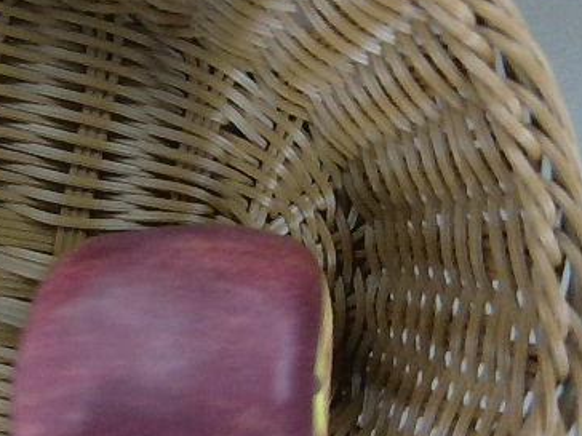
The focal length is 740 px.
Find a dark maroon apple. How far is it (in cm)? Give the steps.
Position in the image: (173, 363)
Edge pixels: (14, 387), (324, 402)
Apparent size = sqrt((324 - 14)^2 + (402 - 387)^2) = 310 px
True size: about 7.1 cm
Depth = focal length * true size / apparent size = 740 * 7.1 / 310 = 16.9 cm
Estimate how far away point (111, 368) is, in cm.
16.0
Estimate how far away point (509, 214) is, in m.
0.17
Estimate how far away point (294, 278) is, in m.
0.16
